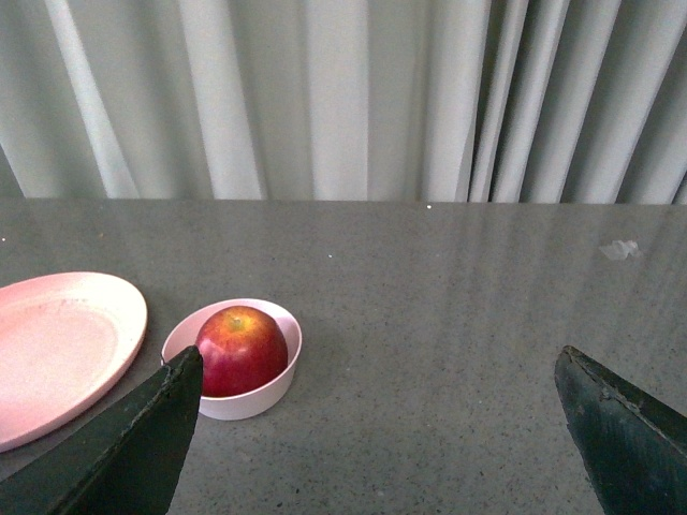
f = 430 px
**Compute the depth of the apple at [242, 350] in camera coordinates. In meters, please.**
0.335 meters.

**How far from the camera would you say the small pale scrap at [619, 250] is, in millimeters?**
588 millimeters.

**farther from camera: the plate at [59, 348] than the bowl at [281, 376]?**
Yes.

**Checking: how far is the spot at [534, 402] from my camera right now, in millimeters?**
372 millimeters.

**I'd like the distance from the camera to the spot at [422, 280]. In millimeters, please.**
525 millimeters.

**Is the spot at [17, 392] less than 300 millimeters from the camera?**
No.

